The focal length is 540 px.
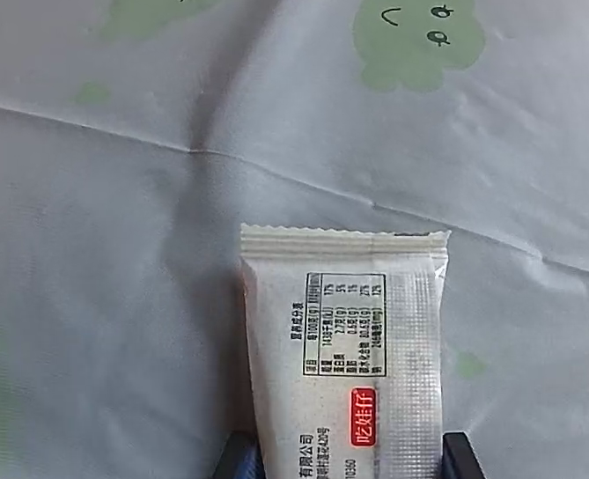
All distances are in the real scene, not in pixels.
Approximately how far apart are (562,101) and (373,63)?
62 millimetres

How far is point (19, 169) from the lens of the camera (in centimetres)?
15.4

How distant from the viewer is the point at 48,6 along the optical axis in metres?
0.187

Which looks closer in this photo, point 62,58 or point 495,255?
point 495,255

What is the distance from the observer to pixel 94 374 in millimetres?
125

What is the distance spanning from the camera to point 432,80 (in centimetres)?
16.1

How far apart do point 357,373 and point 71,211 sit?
0.302 feet

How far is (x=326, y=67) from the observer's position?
164mm

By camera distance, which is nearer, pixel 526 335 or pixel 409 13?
pixel 526 335

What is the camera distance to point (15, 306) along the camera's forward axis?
13.4 cm

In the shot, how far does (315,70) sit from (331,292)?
3.07 inches

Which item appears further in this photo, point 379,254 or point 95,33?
point 95,33

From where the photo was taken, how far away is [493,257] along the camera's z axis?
13.5 cm

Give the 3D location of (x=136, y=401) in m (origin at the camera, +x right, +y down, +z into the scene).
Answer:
(-0.038, 0.038, 0.122)

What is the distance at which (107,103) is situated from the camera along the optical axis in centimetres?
16.2

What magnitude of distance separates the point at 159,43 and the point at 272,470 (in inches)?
5.49

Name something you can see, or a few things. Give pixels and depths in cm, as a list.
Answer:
- white snack packet (351, 394): 11.0 cm

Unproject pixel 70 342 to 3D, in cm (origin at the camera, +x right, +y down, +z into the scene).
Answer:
(-5.8, 2.5, 12.9)
